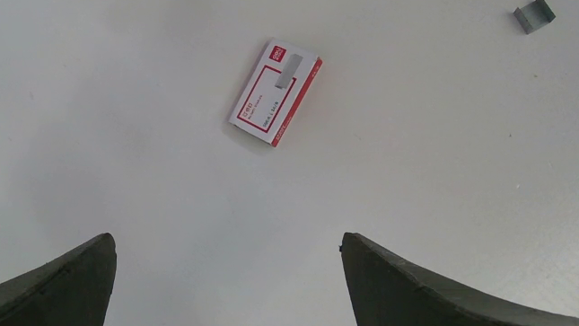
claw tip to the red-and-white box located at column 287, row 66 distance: 17.3 cm
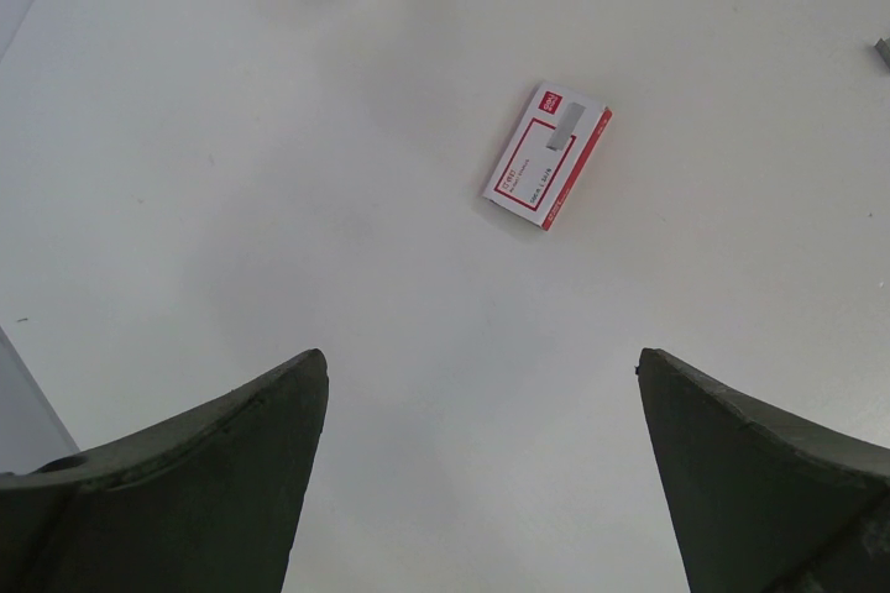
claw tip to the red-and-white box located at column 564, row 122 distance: 17.3 cm
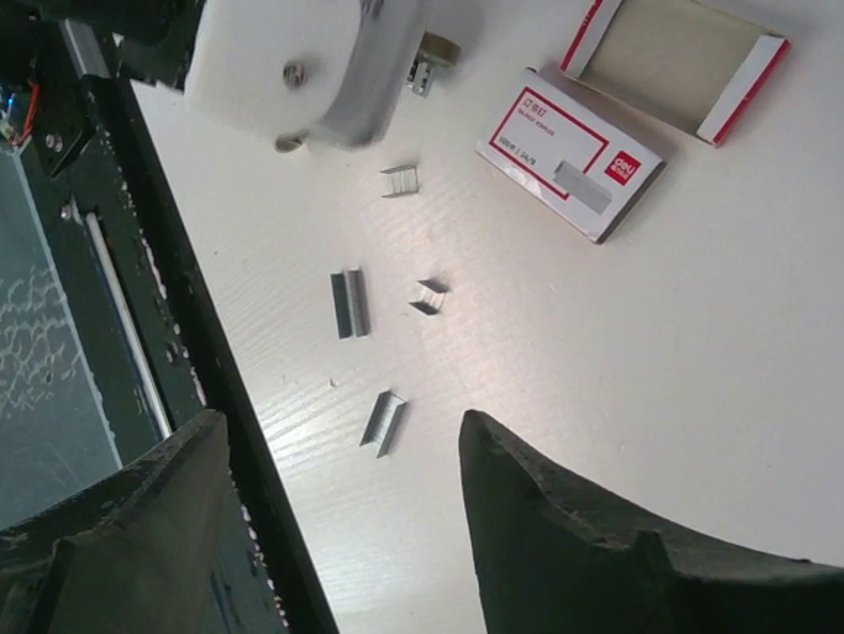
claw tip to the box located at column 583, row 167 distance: 16.1 cm
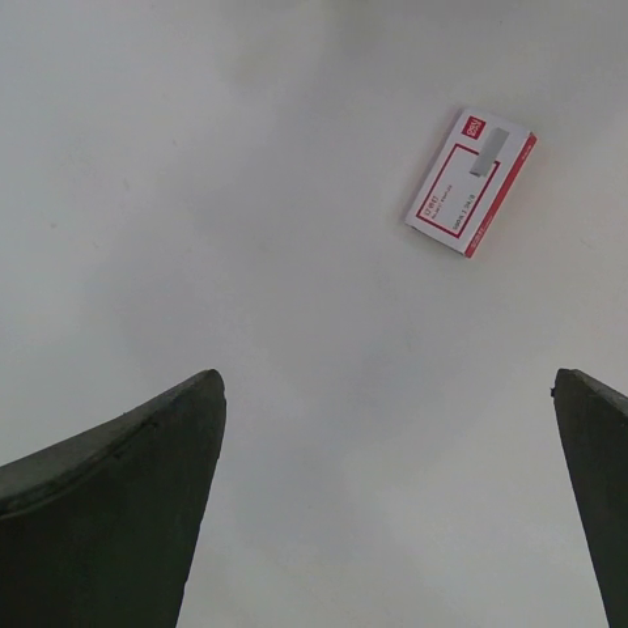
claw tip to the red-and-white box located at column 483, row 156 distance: 17.7 cm
